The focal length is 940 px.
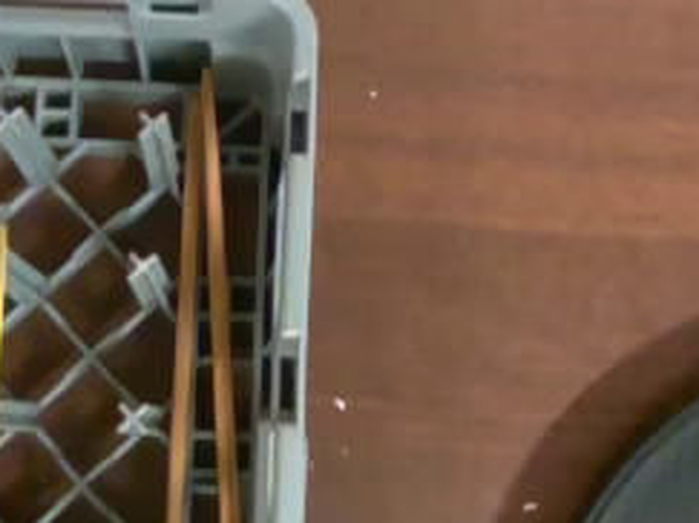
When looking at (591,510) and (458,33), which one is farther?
(458,33)

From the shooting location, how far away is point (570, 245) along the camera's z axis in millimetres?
450

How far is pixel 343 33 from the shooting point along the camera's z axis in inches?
17.96

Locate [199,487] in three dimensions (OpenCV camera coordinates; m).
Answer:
(-0.063, 0.095, 0.391)

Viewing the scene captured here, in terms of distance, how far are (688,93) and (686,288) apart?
9.8cm

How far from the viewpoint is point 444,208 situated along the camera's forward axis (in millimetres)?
446

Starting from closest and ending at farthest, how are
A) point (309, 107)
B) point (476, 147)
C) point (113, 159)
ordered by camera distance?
point (309, 107) → point (113, 159) → point (476, 147)

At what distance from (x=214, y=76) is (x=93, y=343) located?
0.129 meters

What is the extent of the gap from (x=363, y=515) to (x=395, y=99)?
19.5 centimetres

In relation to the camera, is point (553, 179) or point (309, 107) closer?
point (309, 107)

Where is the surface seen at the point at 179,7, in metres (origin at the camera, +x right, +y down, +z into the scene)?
(-0.067, -0.101, 0.363)

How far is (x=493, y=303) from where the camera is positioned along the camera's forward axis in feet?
1.444

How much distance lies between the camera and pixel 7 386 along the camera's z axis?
394 millimetres

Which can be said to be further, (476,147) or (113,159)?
(476,147)

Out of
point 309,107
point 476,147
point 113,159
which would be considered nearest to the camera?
point 309,107

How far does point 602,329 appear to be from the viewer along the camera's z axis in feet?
1.458

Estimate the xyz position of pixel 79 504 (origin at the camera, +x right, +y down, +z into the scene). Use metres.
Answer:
(-0.114, 0.102, 0.387)

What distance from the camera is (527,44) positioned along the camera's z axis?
0.467m

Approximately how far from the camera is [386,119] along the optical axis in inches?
17.74

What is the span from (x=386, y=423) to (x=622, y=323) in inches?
4.74

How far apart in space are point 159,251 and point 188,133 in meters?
0.055

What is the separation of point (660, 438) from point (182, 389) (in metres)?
0.208

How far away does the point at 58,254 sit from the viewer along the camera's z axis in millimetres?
407
